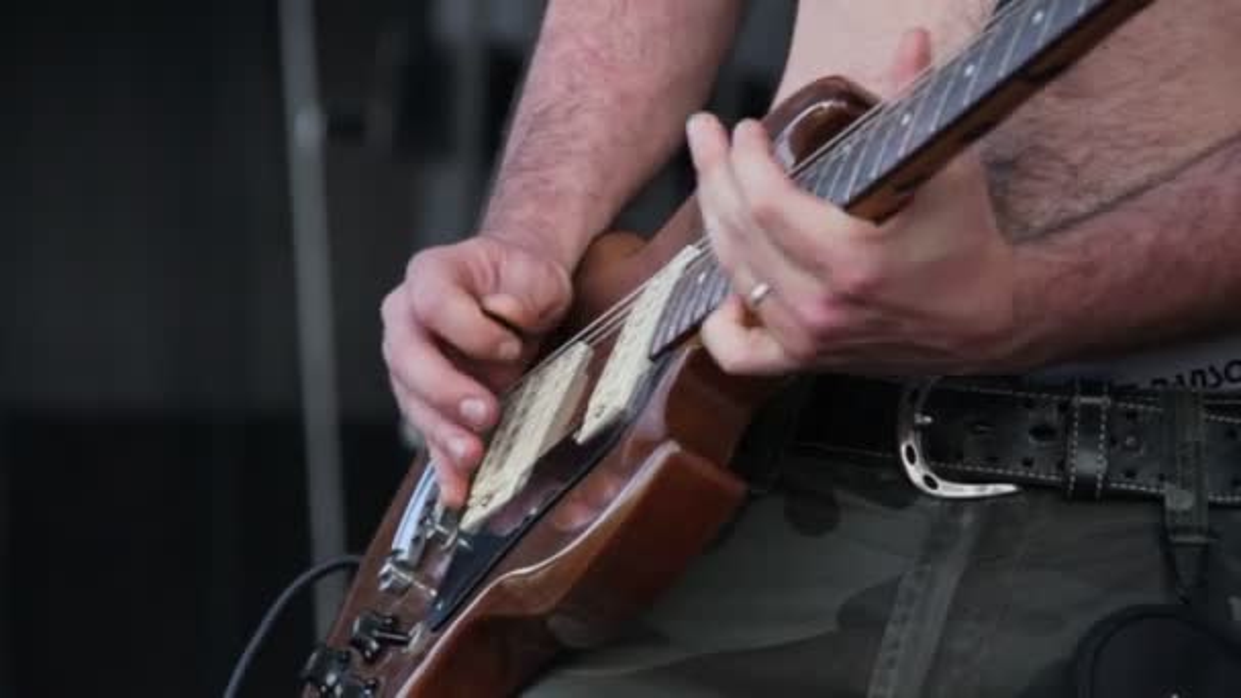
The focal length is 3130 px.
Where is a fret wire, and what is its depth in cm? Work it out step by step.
Pixel: (946, 96)
Endpoints: (929, 131), (960, 62)
Size in the image = √((960 − 929)² + (131 − 62)²) = 76 px
Actual size ≈ 2.3 cm
Distance from the camera = focal length × actual size / size in the image = 3130 × 2.3 / 76 = 94.7 cm
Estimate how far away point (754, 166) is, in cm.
100.4
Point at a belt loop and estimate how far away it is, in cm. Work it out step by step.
Pixel: (1184, 490)
Endpoints: (1182, 390), (1188, 599)
Size in the image = √((1188 − 1182)² + (599 − 390)²) = 209 px
Actual size ≈ 7.4 cm
Distance from the camera = focal length × actual size / size in the image = 3130 × 7.4 / 209 = 110.8 cm
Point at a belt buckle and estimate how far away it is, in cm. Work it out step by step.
Pixel: (919, 460)
Endpoints: (901, 392), (966, 499)
Size in the image = √((966 − 901)² + (499 − 392)²) = 125 px
Actual size ≈ 4.5 cm
Distance from the camera = focal length × actual size / size in the image = 3130 × 4.5 / 125 = 112.7 cm
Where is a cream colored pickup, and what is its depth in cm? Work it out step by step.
Pixel: (631, 350)
Endpoints: (582, 441), (686, 247)
Size in the image = √((686 − 582)² + (441 − 247)²) = 220 px
Actual size ≈ 8.1 cm
Distance from the camera = focal length × actual size / size in the image = 3130 × 8.1 / 220 = 115.2 cm
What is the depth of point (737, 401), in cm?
109.7
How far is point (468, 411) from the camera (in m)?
1.227
